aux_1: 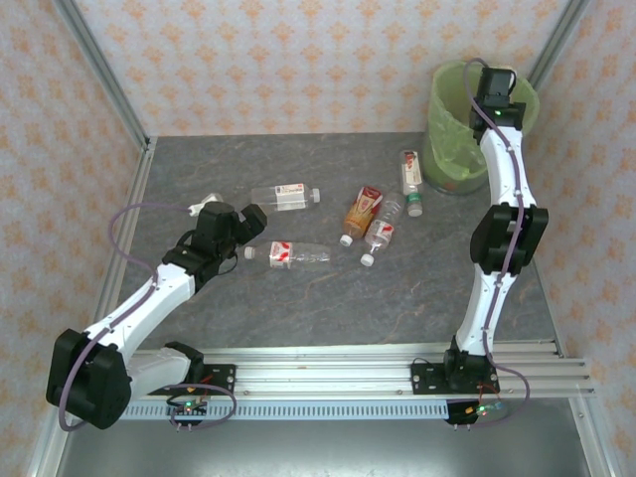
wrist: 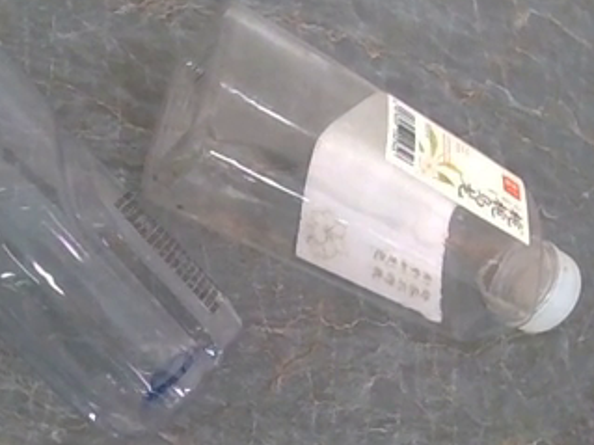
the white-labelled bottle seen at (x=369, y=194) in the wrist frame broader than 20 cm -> nope
